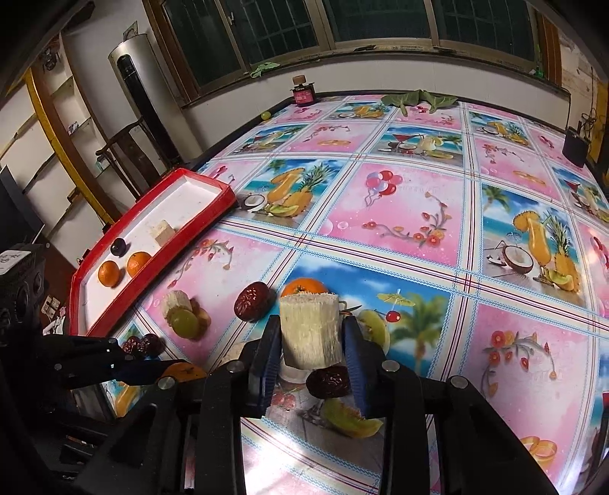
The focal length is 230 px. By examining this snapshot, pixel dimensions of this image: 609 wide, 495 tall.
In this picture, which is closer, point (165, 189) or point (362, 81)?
point (165, 189)

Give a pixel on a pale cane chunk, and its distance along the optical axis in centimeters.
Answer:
[309, 329], 10.4 centimeters

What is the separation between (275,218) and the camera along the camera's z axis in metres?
0.24

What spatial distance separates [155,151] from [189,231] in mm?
1839

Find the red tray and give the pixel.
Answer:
[152, 243]

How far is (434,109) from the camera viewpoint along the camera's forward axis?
35.3 centimetres

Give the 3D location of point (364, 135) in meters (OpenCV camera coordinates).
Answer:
(0.084, -0.200, 0.325)

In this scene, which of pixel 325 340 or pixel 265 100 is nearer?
pixel 325 340

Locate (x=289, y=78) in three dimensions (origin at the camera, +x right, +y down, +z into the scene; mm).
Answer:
(-133, -1133, 1117)

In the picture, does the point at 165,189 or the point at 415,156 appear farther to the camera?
the point at 165,189

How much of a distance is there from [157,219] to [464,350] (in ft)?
1.38

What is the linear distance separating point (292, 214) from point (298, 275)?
80mm

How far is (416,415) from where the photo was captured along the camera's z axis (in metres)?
0.05

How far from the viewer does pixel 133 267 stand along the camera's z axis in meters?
0.21

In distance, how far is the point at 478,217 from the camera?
17.6 centimetres

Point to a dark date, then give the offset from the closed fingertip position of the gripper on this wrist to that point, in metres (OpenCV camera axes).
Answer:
[328, 382], offset (0.008, 0.030, -0.012)

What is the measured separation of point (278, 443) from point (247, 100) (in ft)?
5.94

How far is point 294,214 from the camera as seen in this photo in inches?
9.39

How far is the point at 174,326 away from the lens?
0.16 meters

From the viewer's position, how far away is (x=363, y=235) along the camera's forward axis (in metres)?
0.20
